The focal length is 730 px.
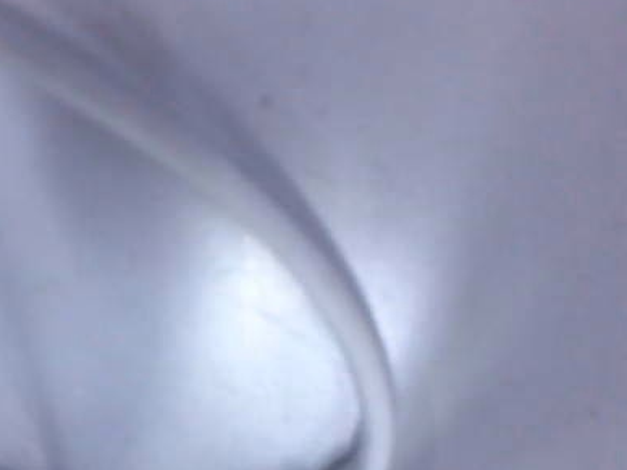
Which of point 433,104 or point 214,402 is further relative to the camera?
point 214,402

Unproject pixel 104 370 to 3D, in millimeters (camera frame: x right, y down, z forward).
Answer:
(-25, 16, 84)

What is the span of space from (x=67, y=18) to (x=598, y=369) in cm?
6.1

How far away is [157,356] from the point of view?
0.082m

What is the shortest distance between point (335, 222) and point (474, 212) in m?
0.013

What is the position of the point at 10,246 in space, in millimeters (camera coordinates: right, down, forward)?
(-32, 1, 77)

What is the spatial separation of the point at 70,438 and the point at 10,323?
18 millimetres

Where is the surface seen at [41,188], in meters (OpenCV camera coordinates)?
(-0.027, -0.005, 0.073)

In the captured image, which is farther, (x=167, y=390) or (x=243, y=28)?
(x=167, y=390)

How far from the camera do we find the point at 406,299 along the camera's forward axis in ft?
0.245

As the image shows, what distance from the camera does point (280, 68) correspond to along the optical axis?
6.4cm

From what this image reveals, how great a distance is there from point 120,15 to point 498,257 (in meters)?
0.040

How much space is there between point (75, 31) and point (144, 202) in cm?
1.7

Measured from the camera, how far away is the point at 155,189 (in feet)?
0.234

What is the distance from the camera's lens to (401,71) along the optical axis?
63mm

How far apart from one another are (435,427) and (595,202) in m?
0.031

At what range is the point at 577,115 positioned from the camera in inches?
2.50

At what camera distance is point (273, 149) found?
0.068 meters

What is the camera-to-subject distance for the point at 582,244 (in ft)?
0.228

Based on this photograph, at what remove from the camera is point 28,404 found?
8.9 centimetres
